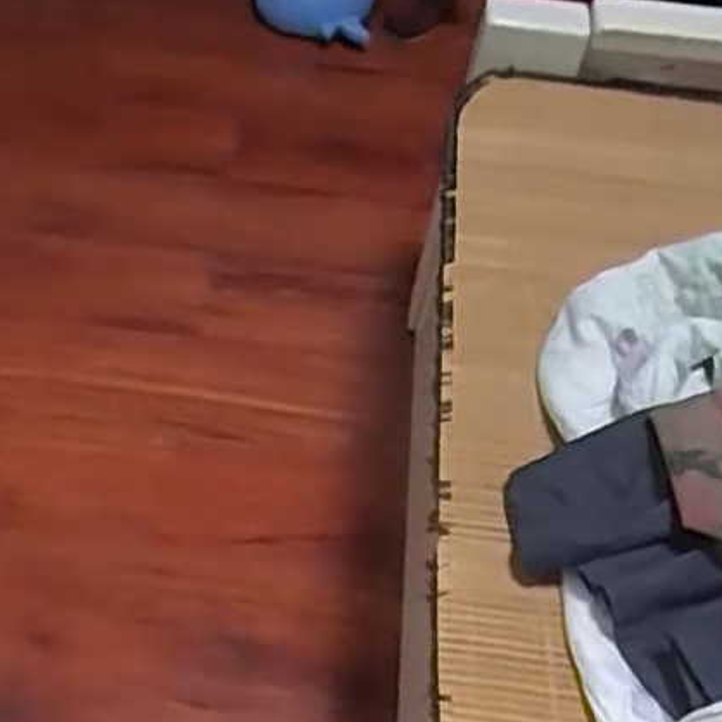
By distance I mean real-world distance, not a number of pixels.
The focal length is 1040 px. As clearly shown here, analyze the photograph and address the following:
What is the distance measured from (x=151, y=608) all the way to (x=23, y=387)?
1.065 ft

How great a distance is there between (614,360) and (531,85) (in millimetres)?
339

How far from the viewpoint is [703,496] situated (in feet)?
2.155

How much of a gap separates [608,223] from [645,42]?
19.9 cm

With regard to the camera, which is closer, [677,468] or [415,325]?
[677,468]

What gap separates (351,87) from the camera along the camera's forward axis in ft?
4.923

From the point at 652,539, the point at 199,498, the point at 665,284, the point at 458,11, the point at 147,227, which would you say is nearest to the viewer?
the point at 652,539

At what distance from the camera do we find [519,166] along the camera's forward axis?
949 millimetres

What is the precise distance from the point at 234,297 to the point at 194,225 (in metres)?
0.174

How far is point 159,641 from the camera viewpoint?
106.8cm

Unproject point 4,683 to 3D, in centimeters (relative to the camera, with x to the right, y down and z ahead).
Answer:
(-36.0, 32.5, 103.6)

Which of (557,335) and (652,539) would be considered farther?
(557,335)

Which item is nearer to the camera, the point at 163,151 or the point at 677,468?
the point at 677,468

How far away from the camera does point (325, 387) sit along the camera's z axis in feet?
4.093

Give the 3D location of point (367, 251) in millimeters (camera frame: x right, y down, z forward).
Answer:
(8, -154, 1462)

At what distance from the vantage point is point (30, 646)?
1060 millimetres

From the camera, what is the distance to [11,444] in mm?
1176

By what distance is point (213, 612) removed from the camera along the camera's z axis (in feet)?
3.577

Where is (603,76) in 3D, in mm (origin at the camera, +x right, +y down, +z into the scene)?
(230, -270, 1000)

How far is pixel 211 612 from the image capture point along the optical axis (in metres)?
1.089

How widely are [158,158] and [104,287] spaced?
232 millimetres

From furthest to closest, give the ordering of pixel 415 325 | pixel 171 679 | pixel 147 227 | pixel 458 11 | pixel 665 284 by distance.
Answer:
pixel 458 11
pixel 147 227
pixel 415 325
pixel 171 679
pixel 665 284

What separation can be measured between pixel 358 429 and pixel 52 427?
1.171ft
